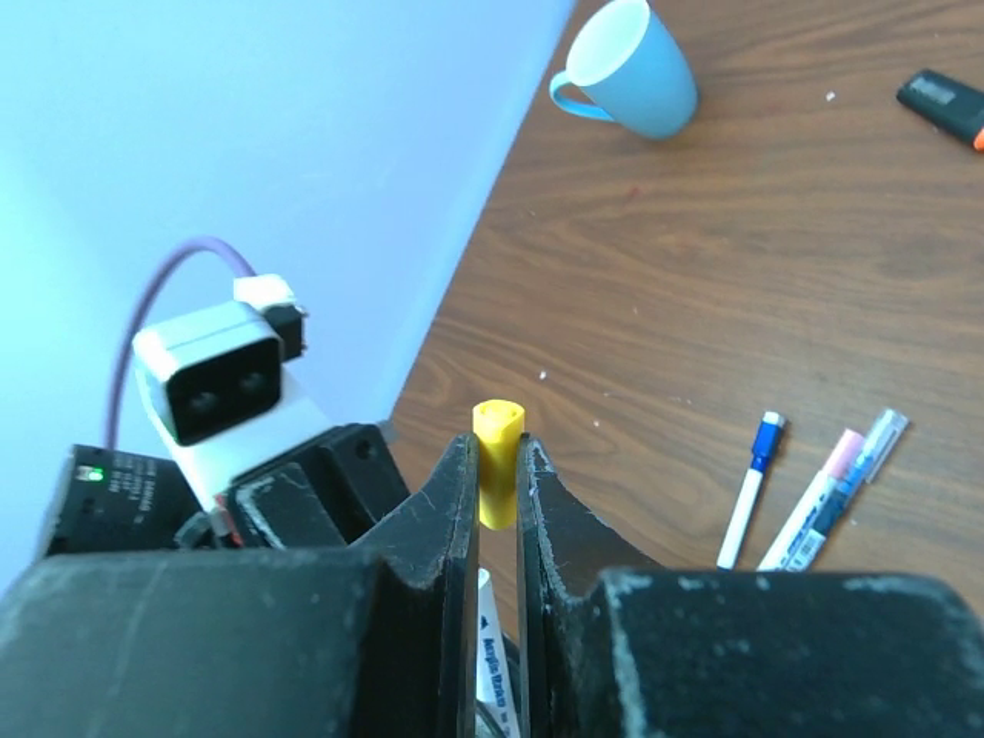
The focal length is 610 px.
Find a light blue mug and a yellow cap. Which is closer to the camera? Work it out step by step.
Light blue mug: at (626, 62), depth ~ 48.3 cm
Yellow cap: at (497, 418), depth ~ 14.2 cm
Depths: 14.2 < 48.3
Closer to the camera: yellow cap
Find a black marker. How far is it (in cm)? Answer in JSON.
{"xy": [944, 100], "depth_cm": 37.7}
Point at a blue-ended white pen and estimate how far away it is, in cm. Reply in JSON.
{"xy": [771, 429], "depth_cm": 38.9}
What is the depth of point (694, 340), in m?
0.469
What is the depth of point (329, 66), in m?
0.642
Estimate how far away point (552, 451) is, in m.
0.538
